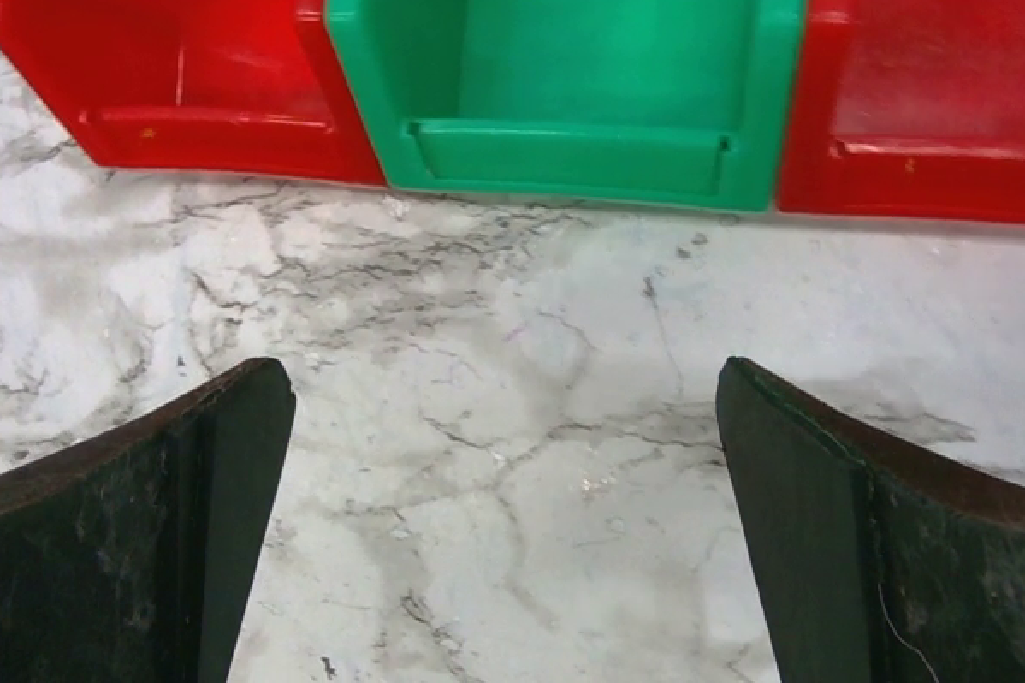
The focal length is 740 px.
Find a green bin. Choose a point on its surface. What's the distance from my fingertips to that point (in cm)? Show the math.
Where the fingertips would meet: pixel (500, 374), depth ≈ 14.9 cm
Green bin: pixel (565, 9), depth ≈ 25.7 cm
Ahead = object depth − fingertip depth = 25.7 − 14.9 = 10.8 cm
Right of the fingertips ≈ 1.9 cm
Down from the fingertips ≈ -11.3 cm
Total distance = √(ahead² + right² + down²) = √(10.8² + 1.9² + (-11.3)²) = 15.7 cm
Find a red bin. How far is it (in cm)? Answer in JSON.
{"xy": [1022, 83], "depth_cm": 22.5}
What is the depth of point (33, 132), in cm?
32.0
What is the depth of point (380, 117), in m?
0.22
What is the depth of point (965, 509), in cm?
7.2
